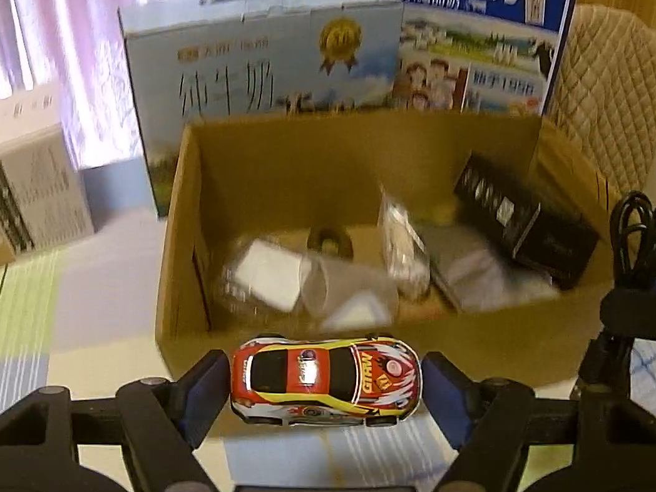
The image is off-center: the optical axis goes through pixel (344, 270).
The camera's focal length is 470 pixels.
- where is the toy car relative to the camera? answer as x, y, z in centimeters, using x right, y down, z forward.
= (0.7, 3.8, 13.0)
